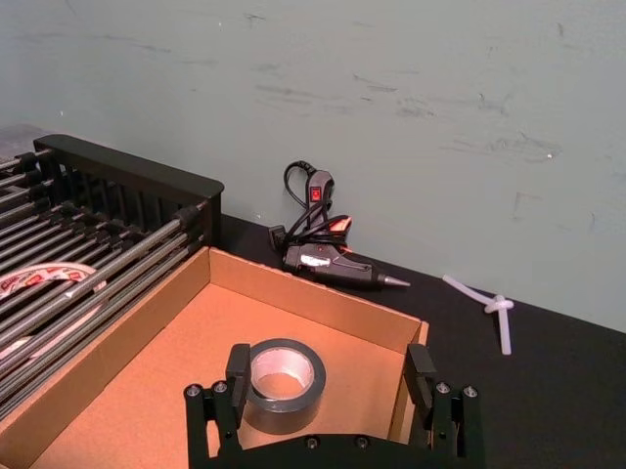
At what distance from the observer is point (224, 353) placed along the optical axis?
29.7cm

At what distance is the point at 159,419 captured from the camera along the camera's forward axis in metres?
0.247

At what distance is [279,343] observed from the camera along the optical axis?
27.6cm

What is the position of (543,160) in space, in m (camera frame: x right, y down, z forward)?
(0.188, -0.066, 0.315)

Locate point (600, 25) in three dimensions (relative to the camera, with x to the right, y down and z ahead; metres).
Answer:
(0.195, -0.148, 0.263)

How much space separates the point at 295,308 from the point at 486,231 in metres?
0.192

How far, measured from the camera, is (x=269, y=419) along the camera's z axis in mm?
237

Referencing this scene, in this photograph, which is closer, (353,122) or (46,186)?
(353,122)

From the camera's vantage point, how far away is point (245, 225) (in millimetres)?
460

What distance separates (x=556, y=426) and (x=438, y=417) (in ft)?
0.630

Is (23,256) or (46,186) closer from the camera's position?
(23,256)

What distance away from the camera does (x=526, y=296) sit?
0.380 meters

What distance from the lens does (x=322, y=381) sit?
0.252 metres

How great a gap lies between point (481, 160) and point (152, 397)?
0.318 metres

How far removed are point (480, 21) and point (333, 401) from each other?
0.301 meters

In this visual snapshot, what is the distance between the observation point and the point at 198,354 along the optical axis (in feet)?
0.961

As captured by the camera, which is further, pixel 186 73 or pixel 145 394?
pixel 186 73
